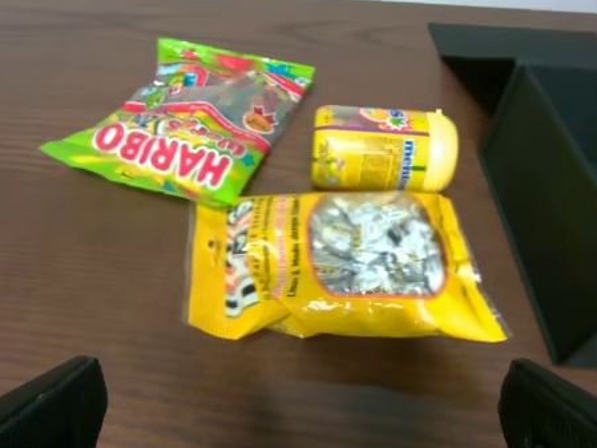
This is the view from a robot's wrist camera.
So how far away from us is the point at column 122, row 370 in this picture?
A. 220mm B. 125mm C. 41mm D. 72mm
A.
Distance of the point at column 122, row 370 relative to the point at column 321, row 126?
A. 381mm B. 86mm C. 804mm D. 181mm
D.
depth of the point at column 321, row 126
A. 159mm B. 478mm C. 831mm D. 275mm
D.
How far does the camera sit from the point at column 254, row 407?
A. 209mm B. 393mm
A.
Distance of the point at column 59, row 133 from the lens?
A. 347mm B. 656mm
A.
